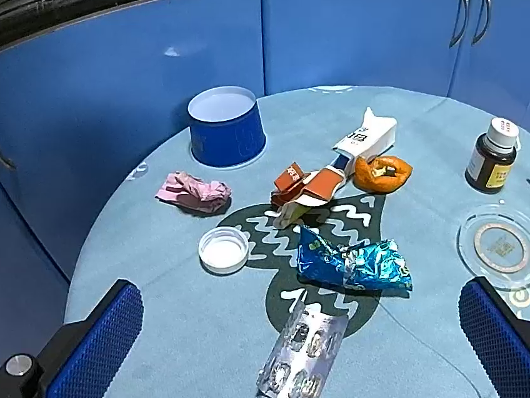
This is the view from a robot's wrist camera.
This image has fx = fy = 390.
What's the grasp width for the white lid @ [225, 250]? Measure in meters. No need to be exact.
Around 0.04 m across.

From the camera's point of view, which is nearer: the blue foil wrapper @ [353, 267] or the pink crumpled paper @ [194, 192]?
The blue foil wrapper is nearer the lens.

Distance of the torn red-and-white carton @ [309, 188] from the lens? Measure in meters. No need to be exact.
That's 0.32 m.

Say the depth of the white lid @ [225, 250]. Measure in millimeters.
The camera is 305 mm from the white lid @ [225, 250].

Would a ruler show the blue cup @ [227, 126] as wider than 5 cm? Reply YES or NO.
YES

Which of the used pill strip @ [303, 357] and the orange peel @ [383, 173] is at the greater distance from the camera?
Probably the orange peel.

